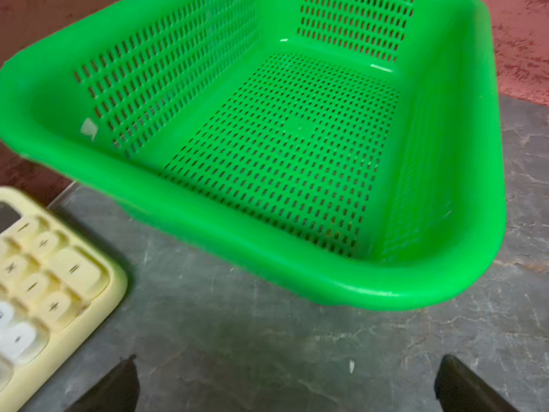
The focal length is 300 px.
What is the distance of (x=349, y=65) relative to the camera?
38.3cm

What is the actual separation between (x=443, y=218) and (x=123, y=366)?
144mm

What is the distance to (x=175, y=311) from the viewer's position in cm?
19.4

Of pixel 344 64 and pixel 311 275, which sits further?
pixel 344 64

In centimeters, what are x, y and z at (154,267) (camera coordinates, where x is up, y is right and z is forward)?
(-3.9, -8.2, 21.1)

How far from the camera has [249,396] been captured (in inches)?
6.63

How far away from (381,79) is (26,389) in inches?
16.15

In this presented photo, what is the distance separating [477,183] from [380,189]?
0.122m

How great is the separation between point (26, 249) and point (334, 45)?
1.223ft

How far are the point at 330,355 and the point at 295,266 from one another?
0.102 m

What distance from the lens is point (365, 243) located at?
8.93 inches

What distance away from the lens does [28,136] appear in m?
0.143

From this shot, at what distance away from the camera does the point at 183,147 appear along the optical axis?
0.273 metres

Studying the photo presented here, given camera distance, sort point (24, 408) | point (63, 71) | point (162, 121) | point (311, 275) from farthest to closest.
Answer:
point (162, 121)
point (63, 71)
point (24, 408)
point (311, 275)

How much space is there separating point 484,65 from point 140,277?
274 millimetres

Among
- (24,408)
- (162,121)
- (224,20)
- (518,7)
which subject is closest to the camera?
(24,408)

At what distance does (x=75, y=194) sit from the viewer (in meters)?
0.243

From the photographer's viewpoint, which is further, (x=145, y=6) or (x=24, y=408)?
(x=145, y=6)

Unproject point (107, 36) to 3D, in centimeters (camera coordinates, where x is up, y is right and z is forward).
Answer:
(10.8, -11.3, 20.8)

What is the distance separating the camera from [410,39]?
1.132ft

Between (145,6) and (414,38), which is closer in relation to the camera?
(145,6)

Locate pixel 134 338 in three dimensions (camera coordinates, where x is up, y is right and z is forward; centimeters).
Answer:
(-7.3, -8.3, 18.4)

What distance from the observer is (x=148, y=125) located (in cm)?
25.7
